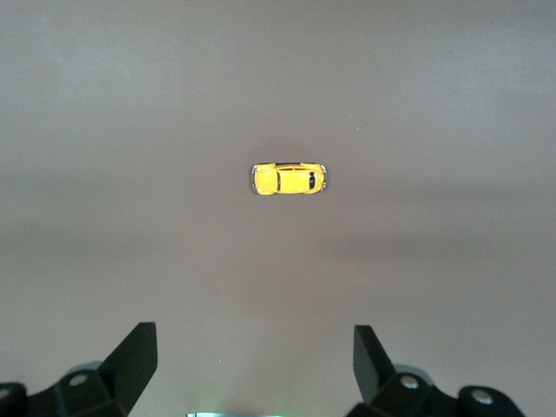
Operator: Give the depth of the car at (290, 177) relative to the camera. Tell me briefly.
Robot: Roughly 0.488m.
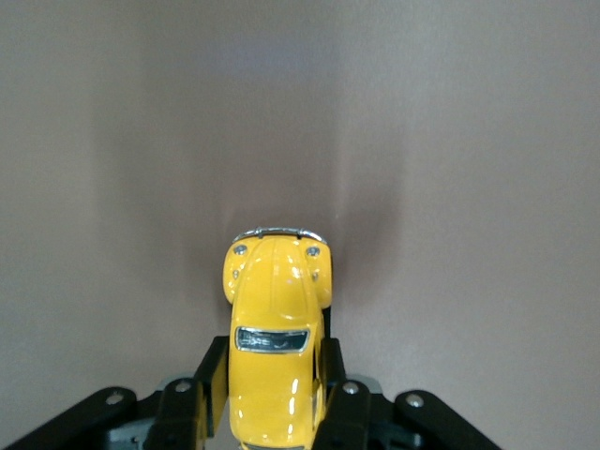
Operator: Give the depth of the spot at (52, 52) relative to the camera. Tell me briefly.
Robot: Roughly 0.161m.
